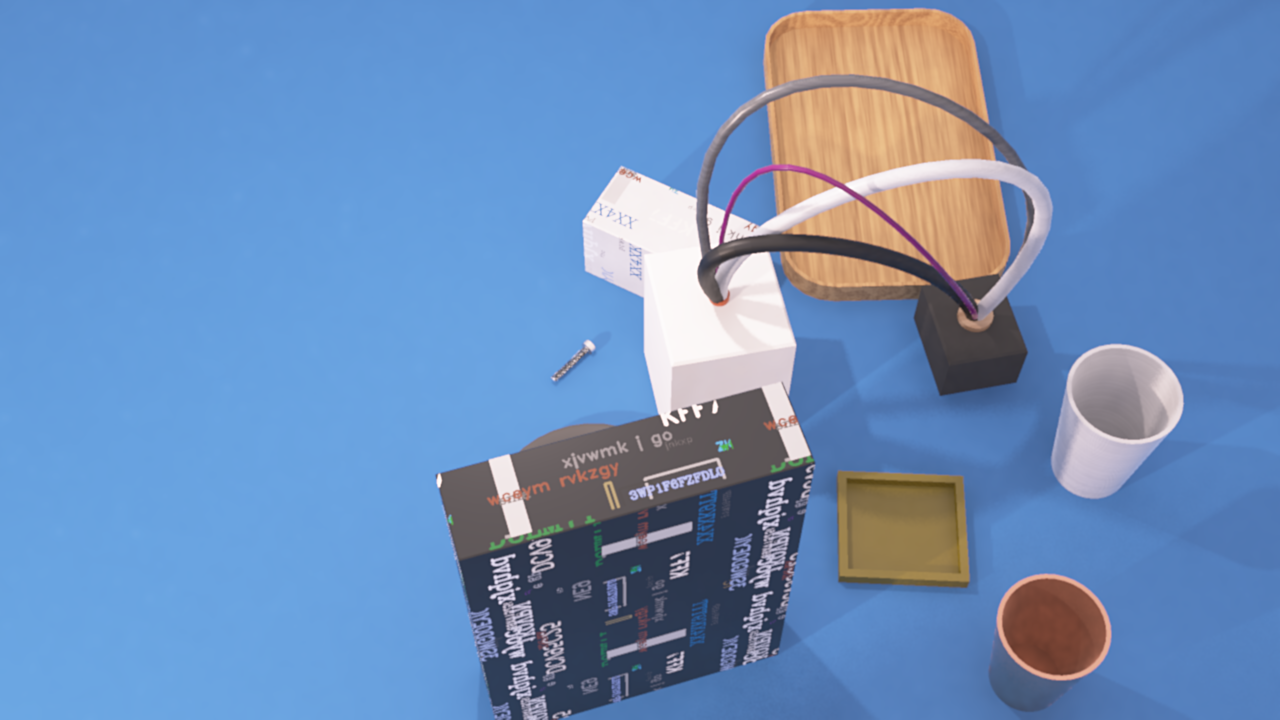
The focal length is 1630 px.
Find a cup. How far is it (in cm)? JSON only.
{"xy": [1046, 641], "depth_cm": 117.9}
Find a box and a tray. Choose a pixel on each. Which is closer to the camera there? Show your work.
Box: at (631, 553), depth ≈ 96.2 cm
Tray: at (902, 529), depth ≈ 124.0 cm
Depths: 96.2 < 124.0
Answer: box
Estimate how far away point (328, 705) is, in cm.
117.2
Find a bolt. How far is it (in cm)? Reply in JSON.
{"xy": [574, 360], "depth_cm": 131.3}
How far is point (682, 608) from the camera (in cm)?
105.9
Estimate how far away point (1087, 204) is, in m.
1.403
